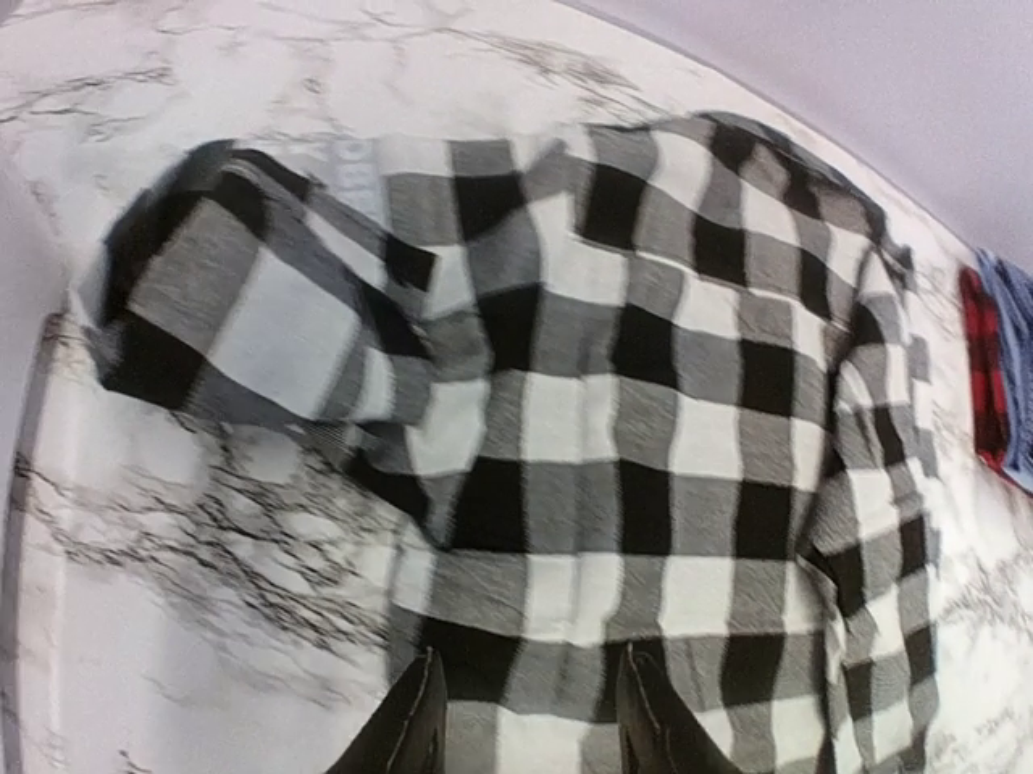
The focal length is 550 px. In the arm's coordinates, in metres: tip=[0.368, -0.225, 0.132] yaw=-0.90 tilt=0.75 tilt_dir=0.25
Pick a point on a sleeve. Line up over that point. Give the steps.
Sleeve: pixel (865, 547)
Going straight down, the gripper lands at: (431, 608)
Offset right in the image ≈ 0.230 m
Offset up in the image ≈ 0.007 m
Image right, in the arm's axes = (cos(yaw), sin(yaw)) = (cos(-0.90), sin(-0.90)) = (0.622, -0.783)
Image up, in the arm's axes = (-sin(yaw), cos(yaw)) = (0.783, 0.622)
Move = offset right × image right + offset up × image up = 0.230 × (0.622, -0.783) + 0.007 × (0.783, 0.622) = (0.149, -0.176) m
Goal = tip + move = (0.368, -0.225) + (0.149, -0.176) = (0.517, -0.401) m
Length of the move = √(0.149² + (-0.176)²) = 0.231 m
Lined up before the move (within 0.02 m)? 0.231 ≥ 0.02, so no
